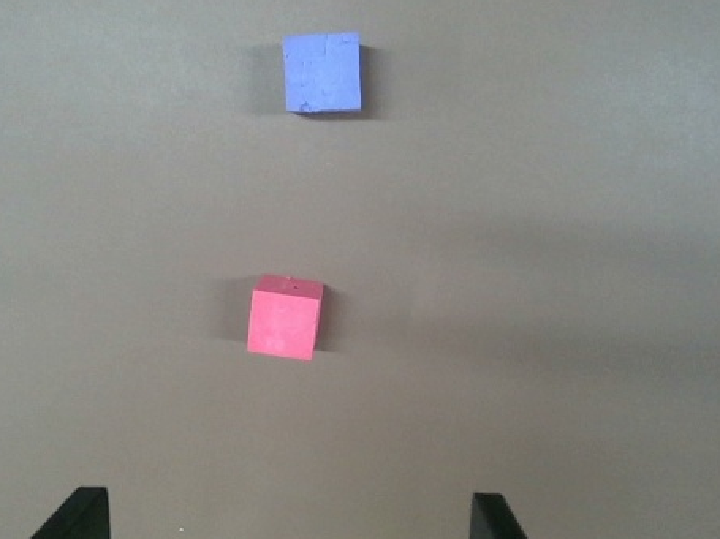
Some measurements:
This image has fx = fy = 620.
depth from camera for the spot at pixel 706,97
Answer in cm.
56.4 cm from the camera.
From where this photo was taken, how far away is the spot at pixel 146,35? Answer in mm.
It's roughly 550 mm from the lens.
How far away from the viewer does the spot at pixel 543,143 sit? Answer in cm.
Close to 57.2 cm.
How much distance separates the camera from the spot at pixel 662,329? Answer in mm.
Maybe 611 mm.
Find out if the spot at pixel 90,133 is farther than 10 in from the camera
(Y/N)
Y
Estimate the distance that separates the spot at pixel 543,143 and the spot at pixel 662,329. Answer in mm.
That's roughly 220 mm.
